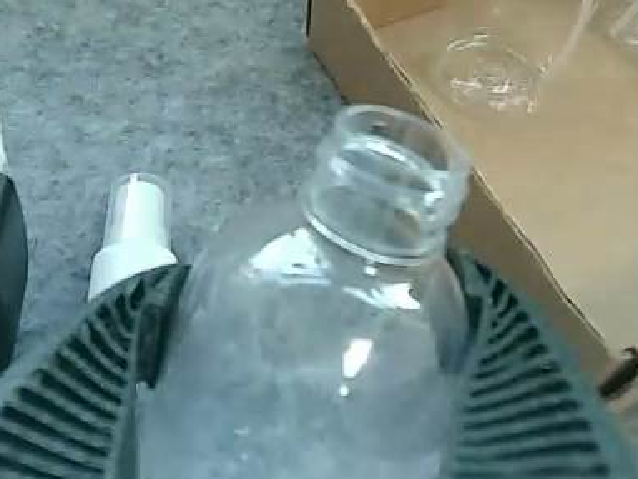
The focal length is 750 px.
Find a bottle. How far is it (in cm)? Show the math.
Position in the image: (296, 413)
Edge pixels: (178, 316), (466, 322)
Size in the image = √((466 - 178)² + (322 - 316)²) = 288 px
Real size ≈ 4.0 cm
Depth = focal length × real size / size in the image = 750 × 4.0 / 288 = 10.4 cm
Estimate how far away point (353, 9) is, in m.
0.216
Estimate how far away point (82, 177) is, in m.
0.224
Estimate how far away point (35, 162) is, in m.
0.228
